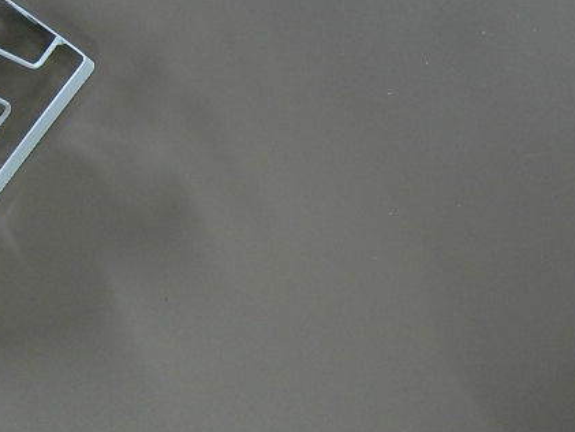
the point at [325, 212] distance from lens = 16.3 in
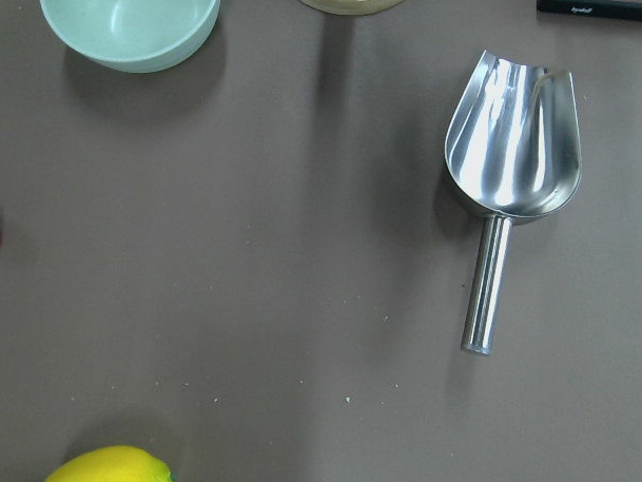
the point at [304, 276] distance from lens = 14.7 in
